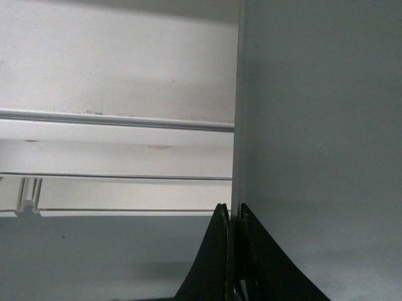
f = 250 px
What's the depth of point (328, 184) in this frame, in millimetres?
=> Somewhere near 116 mm.
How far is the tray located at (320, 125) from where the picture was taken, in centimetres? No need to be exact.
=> The camera is 12 cm from the tray located at (320, 125).
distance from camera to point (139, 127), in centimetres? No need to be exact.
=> The depth is 26 cm.
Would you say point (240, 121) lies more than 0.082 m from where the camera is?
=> yes
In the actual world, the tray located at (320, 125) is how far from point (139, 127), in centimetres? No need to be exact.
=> Roughly 19 cm in a straight line.
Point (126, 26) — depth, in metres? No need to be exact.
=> 0.29 m.
